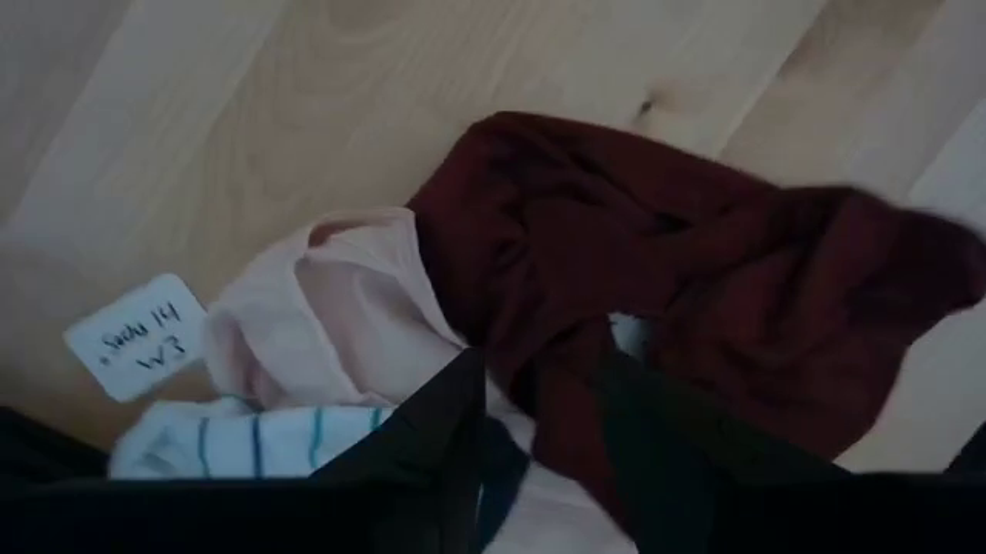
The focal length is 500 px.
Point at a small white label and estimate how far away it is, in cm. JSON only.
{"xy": [139, 334], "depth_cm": 20.1}
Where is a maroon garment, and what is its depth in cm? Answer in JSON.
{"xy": [556, 391], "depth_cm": 18.3}
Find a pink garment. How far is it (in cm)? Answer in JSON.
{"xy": [355, 308], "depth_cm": 17.6}
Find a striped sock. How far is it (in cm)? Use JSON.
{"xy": [245, 439], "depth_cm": 16.9}
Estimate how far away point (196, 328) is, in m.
0.203
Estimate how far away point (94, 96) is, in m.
0.182
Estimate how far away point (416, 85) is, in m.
0.195
